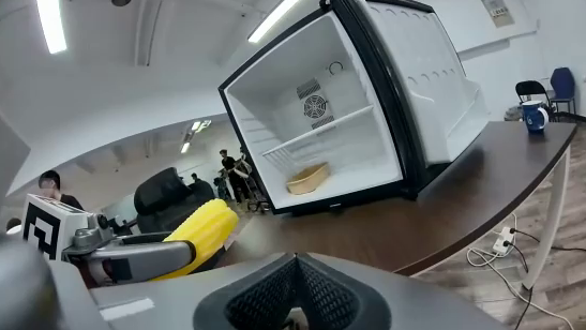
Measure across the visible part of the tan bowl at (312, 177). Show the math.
True size: about 15.4 cm
Opposite edges: (290, 191), (328, 167)
Size in pixels = sqrt((328 - 290)^2 + (191 - 167)^2) = 45 px
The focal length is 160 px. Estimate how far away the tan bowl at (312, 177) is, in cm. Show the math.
Depth = focal length * true size / size in pixels = 160 * 15.4 / 45 = 54.8 cm
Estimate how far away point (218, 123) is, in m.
4.43
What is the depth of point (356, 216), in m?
0.38
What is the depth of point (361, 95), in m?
0.50
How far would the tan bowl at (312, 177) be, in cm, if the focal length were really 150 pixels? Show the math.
Depth = focal length * true size / size in pixels = 150 * 15.4 / 45 = 51.3 cm
